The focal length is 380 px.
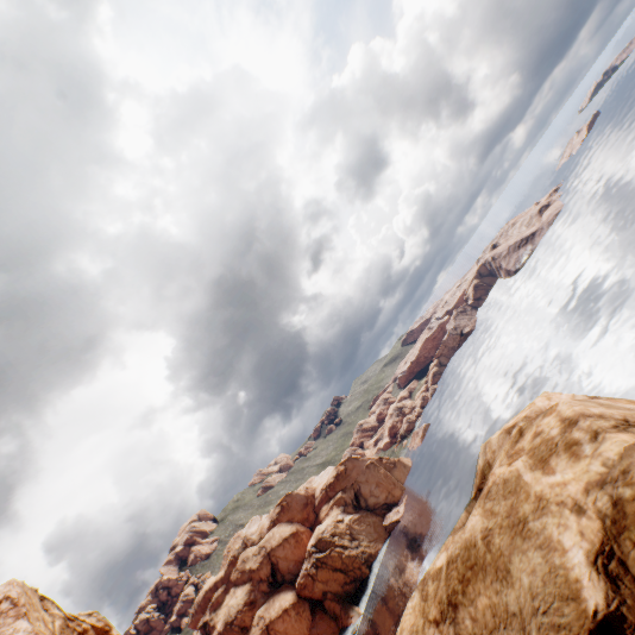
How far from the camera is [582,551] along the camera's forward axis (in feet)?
7.30

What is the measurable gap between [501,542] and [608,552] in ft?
4.05

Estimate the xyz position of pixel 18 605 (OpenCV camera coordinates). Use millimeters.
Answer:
(-23443, 22874, 30327)

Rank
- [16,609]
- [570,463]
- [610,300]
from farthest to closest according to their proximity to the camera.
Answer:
[610,300] → [16,609] → [570,463]

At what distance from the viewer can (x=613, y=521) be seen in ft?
6.95

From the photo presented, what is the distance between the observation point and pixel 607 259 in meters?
74.7

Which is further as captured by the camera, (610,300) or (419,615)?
(610,300)

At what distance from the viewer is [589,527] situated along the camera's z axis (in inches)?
89.0

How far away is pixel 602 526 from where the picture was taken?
217cm

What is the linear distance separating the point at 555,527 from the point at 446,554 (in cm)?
200

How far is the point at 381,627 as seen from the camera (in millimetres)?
68136

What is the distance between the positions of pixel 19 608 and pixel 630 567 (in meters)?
43.5

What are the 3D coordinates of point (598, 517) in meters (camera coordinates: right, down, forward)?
(1.78, 1.28, 2.23)

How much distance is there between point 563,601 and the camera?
2.17 m

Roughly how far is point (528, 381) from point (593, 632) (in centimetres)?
8405

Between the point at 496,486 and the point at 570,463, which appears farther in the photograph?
the point at 496,486

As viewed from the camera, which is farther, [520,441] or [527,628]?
[520,441]

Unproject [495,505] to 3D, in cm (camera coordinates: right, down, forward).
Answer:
(175, 187, 353)

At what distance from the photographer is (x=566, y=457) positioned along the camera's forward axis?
9.28 feet

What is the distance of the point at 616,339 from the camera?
54.7 meters

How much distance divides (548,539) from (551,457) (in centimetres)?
69

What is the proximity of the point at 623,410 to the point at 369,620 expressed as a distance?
9530cm

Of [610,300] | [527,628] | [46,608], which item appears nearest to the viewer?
[527,628]
